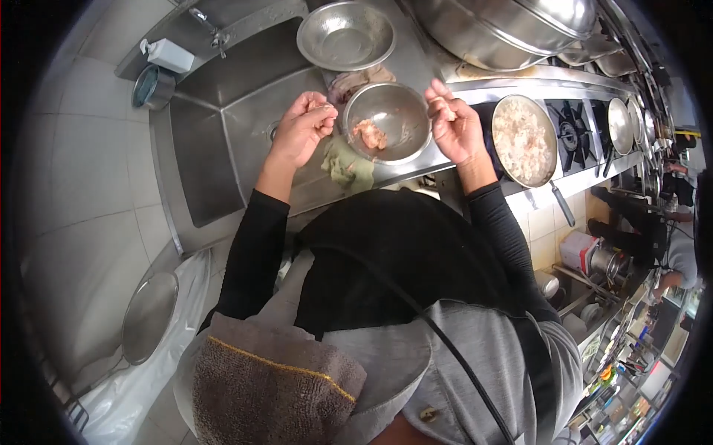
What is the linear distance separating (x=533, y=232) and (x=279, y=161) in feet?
5.760

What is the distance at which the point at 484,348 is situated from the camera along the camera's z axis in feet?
0.496

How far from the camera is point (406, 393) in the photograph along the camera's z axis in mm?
127

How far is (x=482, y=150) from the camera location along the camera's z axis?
1.076ft

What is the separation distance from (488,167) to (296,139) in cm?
31.6

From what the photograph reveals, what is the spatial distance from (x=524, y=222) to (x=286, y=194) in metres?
1.647

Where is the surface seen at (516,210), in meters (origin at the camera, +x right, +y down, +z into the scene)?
(1.118, -0.117, 1.401)

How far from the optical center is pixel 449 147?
34.0 centimetres

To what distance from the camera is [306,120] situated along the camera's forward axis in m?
0.320

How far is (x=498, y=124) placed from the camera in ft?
1.688

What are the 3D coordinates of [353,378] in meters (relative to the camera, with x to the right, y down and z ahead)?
(-0.007, 0.101, 0.128)

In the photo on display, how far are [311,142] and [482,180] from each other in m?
0.297

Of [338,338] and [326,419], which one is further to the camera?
[338,338]

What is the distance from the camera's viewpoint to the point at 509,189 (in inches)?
23.59

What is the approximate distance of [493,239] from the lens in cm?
31.1

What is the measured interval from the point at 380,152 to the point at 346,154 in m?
0.092

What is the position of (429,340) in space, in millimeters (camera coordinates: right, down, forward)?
(54, 93, 165)

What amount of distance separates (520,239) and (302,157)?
15.59 inches

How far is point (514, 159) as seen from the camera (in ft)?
1.746
